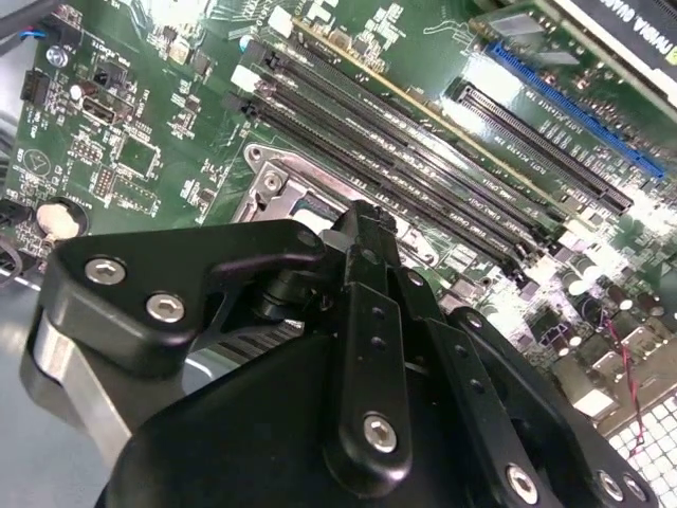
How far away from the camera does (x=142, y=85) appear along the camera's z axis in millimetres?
174

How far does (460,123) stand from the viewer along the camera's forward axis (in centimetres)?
17.3

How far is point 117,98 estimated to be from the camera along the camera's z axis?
17.6 centimetres

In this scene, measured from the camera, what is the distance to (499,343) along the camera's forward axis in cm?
11.1

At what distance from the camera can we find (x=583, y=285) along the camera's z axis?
0.641 ft

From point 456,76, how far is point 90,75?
0.150 metres

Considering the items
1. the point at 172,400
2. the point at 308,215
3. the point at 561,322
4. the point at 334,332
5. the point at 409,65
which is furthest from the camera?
the point at 561,322

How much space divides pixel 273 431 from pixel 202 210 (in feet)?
0.499

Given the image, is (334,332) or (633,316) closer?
(334,332)

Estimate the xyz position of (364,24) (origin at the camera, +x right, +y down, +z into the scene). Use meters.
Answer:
(0.011, -0.087, 0.159)

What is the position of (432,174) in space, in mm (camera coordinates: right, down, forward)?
(41, -34, 182)

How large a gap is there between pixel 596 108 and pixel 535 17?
55 mm

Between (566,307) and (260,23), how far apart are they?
0.633 ft

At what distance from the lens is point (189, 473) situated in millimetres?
53

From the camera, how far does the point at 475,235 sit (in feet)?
0.638

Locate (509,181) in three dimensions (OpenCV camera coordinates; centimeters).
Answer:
(7.5, -3.1, 18.2)

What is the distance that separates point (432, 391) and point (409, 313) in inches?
0.91

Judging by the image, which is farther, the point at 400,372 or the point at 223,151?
the point at 223,151

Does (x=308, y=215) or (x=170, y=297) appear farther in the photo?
(x=308, y=215)

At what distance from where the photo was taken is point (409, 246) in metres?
0.198

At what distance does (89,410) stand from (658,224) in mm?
226

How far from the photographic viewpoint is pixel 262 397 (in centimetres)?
6.8

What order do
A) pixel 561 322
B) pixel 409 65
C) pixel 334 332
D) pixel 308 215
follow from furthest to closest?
pixel 561 322 → pixel 308 215 → pixel 409 65 → pixel 334 332
